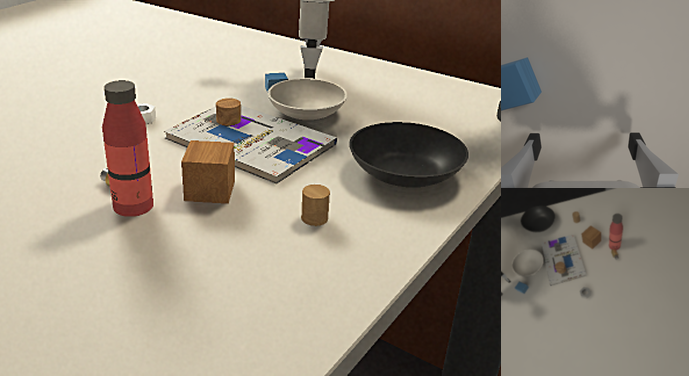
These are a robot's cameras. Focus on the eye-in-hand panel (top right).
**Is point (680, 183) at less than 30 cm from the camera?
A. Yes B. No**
A. Yes

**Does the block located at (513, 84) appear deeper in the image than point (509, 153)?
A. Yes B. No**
B. No

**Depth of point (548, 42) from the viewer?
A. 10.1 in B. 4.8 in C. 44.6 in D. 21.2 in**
B. 4.8 in

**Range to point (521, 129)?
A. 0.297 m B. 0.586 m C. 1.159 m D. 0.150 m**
D. 0.150 m

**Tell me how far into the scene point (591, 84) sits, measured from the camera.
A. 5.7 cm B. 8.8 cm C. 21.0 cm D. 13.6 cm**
D. 13.6 cm

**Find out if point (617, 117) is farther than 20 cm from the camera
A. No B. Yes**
A. No

